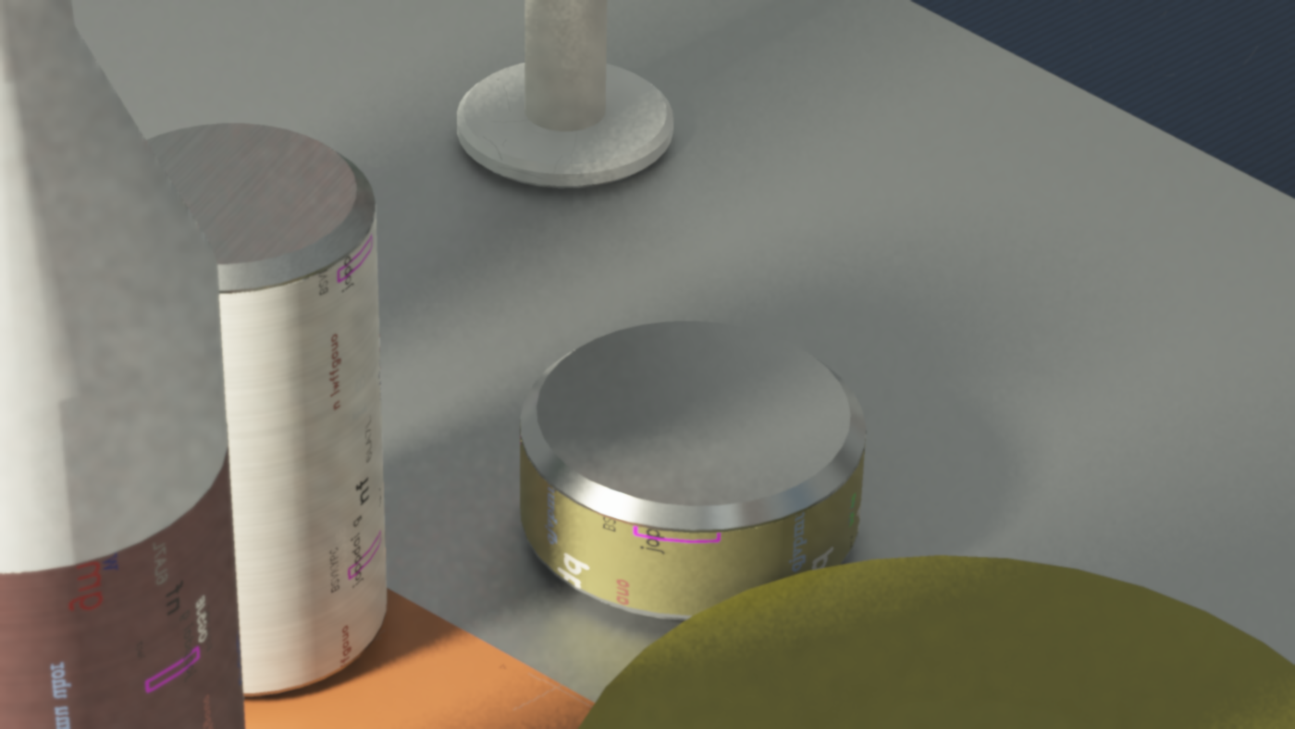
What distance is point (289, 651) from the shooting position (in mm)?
819

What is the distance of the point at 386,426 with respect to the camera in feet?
3.01

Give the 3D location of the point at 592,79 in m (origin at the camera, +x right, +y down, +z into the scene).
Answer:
(-0.016, -0.082, 1.016)

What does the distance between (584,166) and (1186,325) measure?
0.580 ft

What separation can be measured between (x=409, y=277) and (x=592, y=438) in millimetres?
136

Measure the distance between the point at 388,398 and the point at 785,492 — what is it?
0.14 metres

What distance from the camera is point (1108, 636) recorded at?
836 millimetres

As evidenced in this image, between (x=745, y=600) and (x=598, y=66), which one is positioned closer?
(x=745, y=600)

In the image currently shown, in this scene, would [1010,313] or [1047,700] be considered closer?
[1047,700]

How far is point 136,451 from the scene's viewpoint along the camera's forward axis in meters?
0.62

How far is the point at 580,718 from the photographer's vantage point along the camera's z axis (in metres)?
0.82

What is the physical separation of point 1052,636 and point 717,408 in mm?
100

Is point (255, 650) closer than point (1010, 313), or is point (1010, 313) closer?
point (255, 650)

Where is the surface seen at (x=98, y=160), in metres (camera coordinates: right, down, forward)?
(-0.094, -0.035, 0.608)

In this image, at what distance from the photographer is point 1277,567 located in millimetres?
878

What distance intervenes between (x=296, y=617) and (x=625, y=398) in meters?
0.11

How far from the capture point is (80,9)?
1.09 metres

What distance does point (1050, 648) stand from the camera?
2.736 ft

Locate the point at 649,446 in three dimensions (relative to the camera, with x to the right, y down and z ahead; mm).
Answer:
(1, 20, 855)

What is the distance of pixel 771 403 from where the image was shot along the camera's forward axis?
870mm

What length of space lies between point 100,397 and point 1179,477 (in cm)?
37.5
